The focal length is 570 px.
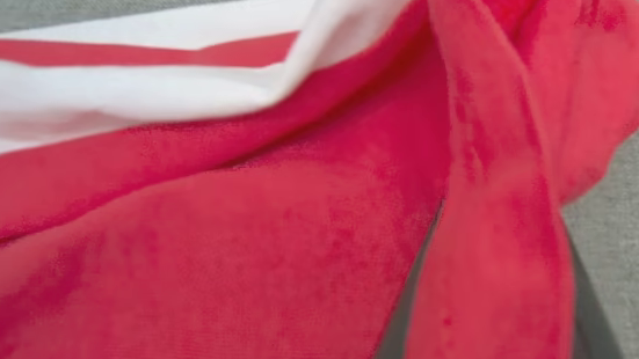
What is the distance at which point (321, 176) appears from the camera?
0.13 m

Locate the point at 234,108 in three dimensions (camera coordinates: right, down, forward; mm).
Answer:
(-18, -16, 137)

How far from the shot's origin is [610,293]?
120 mm

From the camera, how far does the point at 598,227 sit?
126mm

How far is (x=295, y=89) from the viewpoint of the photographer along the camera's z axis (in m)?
0.13

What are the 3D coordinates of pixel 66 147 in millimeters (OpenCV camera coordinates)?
(-54, -8, 144)

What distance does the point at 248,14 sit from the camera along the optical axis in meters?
0.15

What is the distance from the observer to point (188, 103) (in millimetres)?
139

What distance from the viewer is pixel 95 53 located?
158mm

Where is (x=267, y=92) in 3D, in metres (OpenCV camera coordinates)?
(-0.011, -0.020, 0.134)

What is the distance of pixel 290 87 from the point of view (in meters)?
0.13

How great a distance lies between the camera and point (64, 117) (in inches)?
5.67
